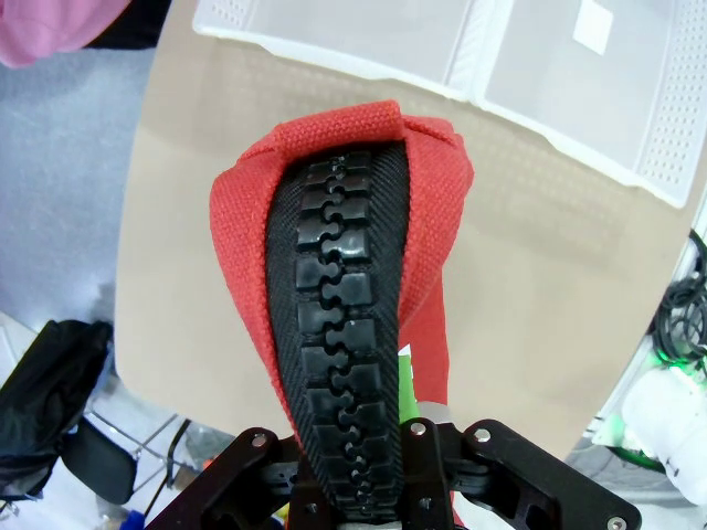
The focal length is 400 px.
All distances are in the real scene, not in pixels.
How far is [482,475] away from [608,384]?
1.401ft

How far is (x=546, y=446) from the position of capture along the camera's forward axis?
0.442 metres

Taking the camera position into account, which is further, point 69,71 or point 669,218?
point 69,71

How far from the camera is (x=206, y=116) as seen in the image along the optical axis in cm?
33.7

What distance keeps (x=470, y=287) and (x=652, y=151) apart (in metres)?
0.237

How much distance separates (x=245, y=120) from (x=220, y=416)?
34.0cm

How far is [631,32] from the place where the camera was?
27.8 cm

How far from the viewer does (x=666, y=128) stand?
28.5 cm

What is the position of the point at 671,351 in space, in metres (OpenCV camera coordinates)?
(0.509, 0.130, 0.494)

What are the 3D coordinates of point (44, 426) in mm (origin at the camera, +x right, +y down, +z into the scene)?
(-1103, 551, 1034)

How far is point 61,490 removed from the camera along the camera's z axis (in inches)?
85.54

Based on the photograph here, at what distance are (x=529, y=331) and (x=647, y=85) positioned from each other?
291 mm

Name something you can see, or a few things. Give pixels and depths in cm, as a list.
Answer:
- red pouch (436, 200): 7.9 cm

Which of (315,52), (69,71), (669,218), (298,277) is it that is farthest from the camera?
(69,71)

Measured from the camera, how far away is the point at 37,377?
109.1cm

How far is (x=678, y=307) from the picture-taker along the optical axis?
0.487m

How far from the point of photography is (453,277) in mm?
376

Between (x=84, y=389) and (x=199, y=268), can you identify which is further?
(x=84, y=389)
